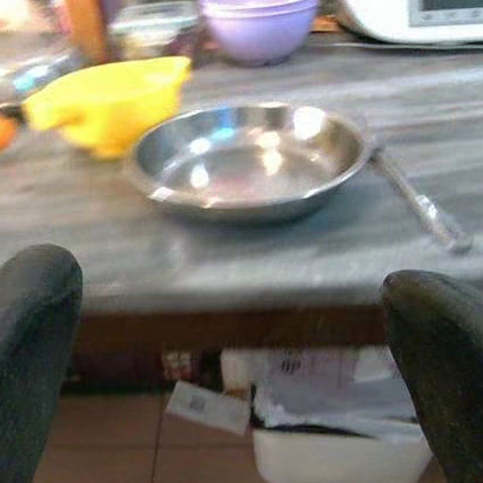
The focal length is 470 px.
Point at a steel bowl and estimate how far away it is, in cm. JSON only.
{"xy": [262, 163], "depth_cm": 34.8}
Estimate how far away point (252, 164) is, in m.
0.348
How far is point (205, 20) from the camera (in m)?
0.560
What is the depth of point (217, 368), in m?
1.001
